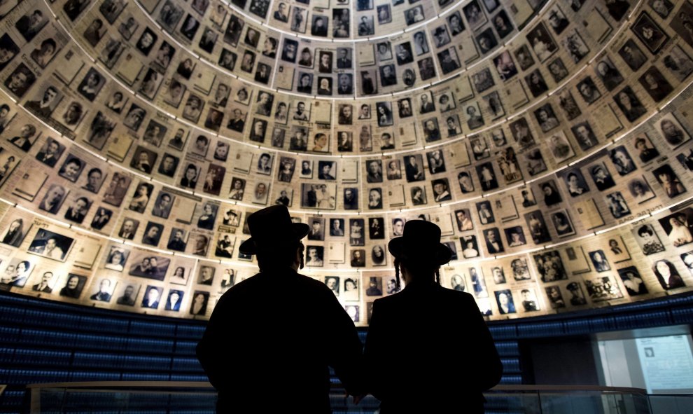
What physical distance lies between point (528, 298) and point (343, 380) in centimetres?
1196

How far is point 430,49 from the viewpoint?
589 inches

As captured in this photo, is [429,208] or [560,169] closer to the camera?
[560,169]

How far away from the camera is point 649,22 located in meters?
9.85

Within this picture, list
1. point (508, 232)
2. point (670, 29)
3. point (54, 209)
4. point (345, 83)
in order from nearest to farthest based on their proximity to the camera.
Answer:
point (670, 29), point (54, 209), point (508, 232), point (345, 83)

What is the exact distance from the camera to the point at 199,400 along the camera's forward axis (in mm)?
4152

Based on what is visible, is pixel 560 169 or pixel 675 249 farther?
pixel 560 169

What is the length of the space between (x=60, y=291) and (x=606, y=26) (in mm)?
15787

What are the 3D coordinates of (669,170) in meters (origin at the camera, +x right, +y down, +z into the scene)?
(7.62, -0.86, 10.02)

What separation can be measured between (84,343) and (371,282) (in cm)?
882

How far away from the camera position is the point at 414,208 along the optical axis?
1520 cm

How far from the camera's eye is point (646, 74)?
10.2m

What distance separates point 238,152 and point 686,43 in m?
12.6

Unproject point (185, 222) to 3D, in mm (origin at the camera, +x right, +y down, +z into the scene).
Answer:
(-5227, 501, 13820)

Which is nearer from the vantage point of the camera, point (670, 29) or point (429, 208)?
point (670, 29)

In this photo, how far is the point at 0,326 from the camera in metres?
9.65

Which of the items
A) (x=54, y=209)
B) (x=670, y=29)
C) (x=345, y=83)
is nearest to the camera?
(x=670, y=29)

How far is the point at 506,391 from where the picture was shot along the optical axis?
3965 millimetres

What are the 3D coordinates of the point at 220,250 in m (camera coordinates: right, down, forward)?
(-4.25, 1.46, 14.30)

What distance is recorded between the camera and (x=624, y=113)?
10.9 metres

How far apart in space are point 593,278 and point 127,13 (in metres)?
15.0

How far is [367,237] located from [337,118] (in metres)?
4.57

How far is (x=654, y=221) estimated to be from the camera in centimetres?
1034
